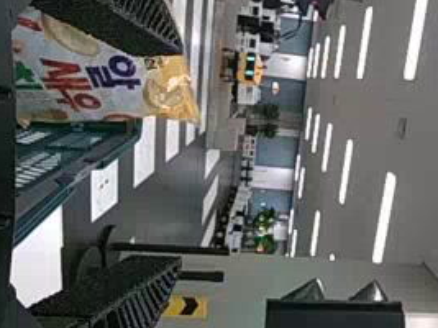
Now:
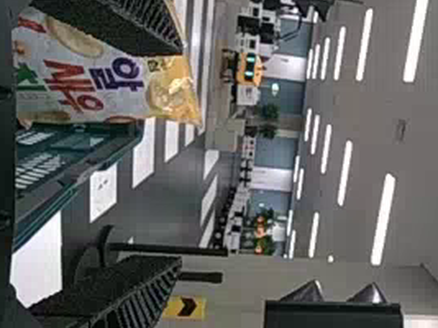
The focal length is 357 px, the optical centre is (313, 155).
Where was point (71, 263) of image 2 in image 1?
[72, 263]
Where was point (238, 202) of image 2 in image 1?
[240, 201]
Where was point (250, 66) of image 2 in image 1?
[250, 65]
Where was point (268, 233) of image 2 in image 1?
[269, 232]
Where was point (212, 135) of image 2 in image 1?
[213, 134]
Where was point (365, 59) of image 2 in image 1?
[365, 59]
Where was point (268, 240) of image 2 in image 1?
[269, 239]
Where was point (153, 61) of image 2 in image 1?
[150, 59]
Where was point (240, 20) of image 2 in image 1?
[240, 19]
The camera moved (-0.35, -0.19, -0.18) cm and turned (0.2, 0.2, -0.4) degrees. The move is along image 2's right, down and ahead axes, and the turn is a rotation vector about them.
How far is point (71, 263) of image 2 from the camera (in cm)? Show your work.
Match in image 1: (72, 263)
Lens distortion: small
Corrected for the turn = (72, 263) rotated by (-0.2, -0.2, 0.4) degrees = (69, 263)
Parallax in x = 69 - 71 = -2 px, too small to triangulate
Depth by eye: about 213.8 cm
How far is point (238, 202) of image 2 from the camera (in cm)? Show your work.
Match in image 1: (240, 201)
Lens distortion: small
Corrected for the turn = (240, 201) rotated by (-0.2, -0.2, 0.4) degrees = (238, 202)
Parallax in x = 238 - 238 = 0 px, too small to triangulate
Depth by eye: about 1138.7 cm
